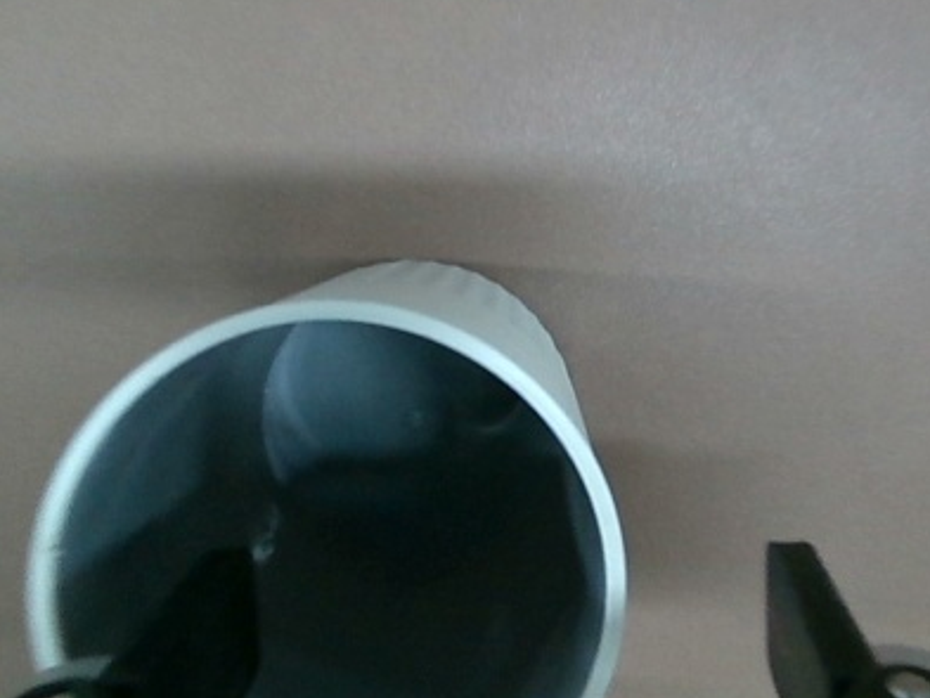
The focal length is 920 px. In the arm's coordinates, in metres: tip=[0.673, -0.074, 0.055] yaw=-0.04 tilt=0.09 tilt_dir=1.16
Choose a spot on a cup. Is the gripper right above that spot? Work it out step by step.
Cup: pixel (330, 550)
Spot straight below the gripper: (516, 490)
Offset right in the picture ≈ -0.041 m
Offset up in the picture ≈ -0.012 m
Picture right, in the arm's axes = (cos(yaw), sin(yaw)) = (cos(-0.04), sin(-0.04)) = (0.999, -0.040)
Picture up, in the arm's axes = (-sin(yaw), cos(yaw)) = (0.040, 0.999)
Move = offset right * picture right + offset up * picture up = -0.041 * (0.999, -0.040) + (-0.012) * (0.040, 0.999) = (-0.041, -0.010) m
Goal = tip + move = (0.673, -0.074) + (-0.041, -0.010) = (0.632, -0.084) m
Length of the move = sqrt((-0.041)^2 + (-0.010)^2) = 0.042 m
Lined up (within 0.02 m)? 0.042 >= 0.02, so no
